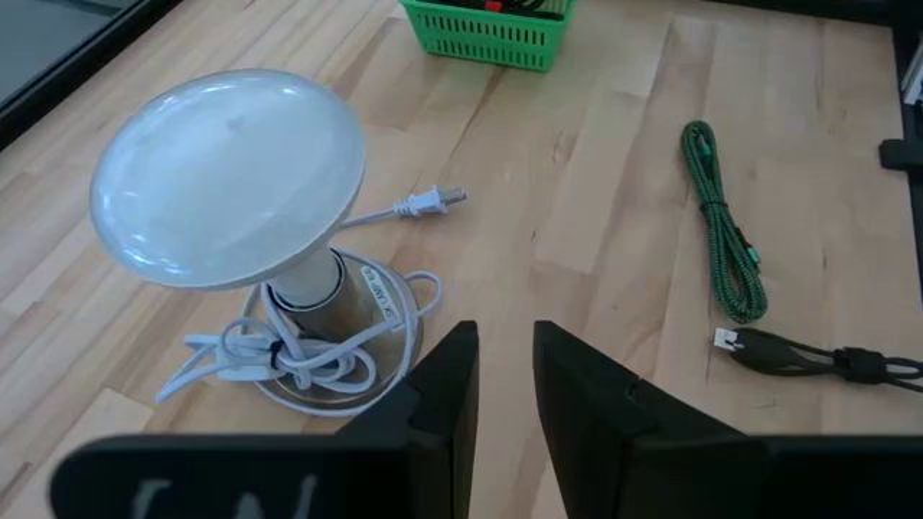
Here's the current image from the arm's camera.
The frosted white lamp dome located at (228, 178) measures 8.6 centimeters across.
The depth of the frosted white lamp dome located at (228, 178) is 14.8 centimeters.
